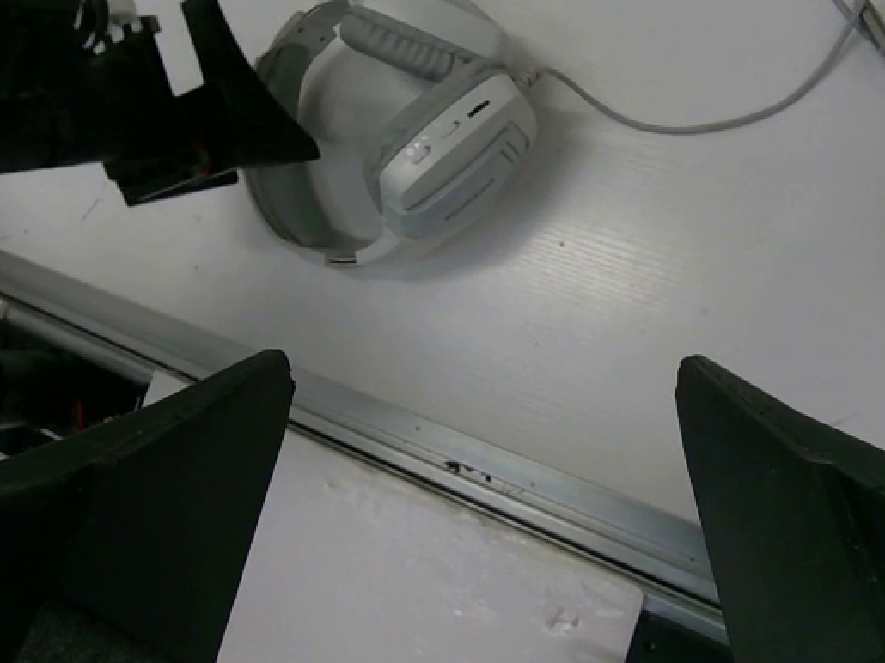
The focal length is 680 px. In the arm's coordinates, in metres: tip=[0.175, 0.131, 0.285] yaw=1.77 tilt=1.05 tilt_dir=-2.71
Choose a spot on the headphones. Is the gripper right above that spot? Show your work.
Headphones: at (444, 160)
Where the gripper would land: (674, 370)
Offset right in the image ≈ -0.106 m
Offset up in the image ≈ 0.114 m
Image right, in the arm's axes = (cos(yaw), sin(yaw)) = (cos(1.77), sin(1.77)) = (-0.198, 0.980)
Image up, in the arm's axes = (-sin(yaw), cos(yaw)) = (-0.980, -0.198)
Move = offset right × image right + offset up × image up = -0.106 × (-0.198, 0.980) + 0.114 × (-0.980, -0.198) = (-0.091, -0.126) m
Target = tip + move = (0.175, 0.131) + (-0.091, -0.126) = (0.084, 0.005) m
Length of the move = √((-0.091)² + (-0.126)²) = 0.155 m
Lined up (within 0.02 m)? 0.155 ≥ 0.02, so no
